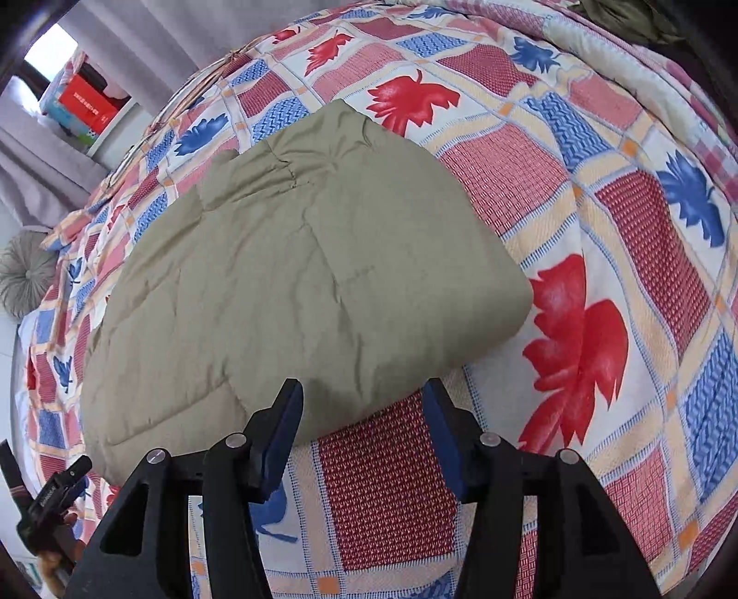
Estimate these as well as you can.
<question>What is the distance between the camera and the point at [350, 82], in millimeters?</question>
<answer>300 mm</answer>
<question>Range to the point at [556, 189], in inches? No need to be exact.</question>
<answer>6 in</answer>
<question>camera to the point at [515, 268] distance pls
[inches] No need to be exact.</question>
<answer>5 in</answer>
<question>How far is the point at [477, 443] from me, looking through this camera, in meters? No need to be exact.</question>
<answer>0.07 m</answer>
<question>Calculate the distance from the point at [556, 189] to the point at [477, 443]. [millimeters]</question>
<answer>191 mm</answer>
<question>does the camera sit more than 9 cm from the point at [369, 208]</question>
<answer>Yes</answer>
